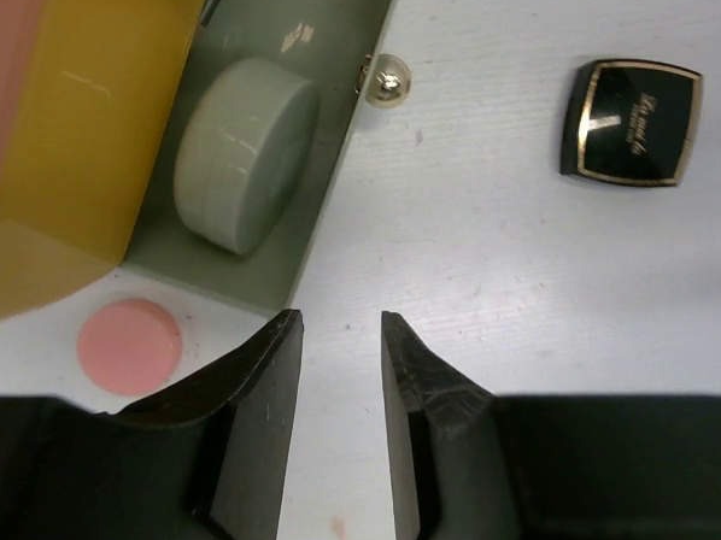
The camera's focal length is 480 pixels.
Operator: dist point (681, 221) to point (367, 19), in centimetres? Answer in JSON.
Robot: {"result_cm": 22.3}
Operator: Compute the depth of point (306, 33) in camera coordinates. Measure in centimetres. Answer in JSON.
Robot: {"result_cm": 25.2}
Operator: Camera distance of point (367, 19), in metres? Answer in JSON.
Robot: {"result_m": 0.253}
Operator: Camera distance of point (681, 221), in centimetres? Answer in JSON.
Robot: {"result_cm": 28.8}
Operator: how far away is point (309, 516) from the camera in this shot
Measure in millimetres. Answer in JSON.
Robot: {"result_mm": 310}
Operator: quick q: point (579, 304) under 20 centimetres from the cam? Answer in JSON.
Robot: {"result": false}
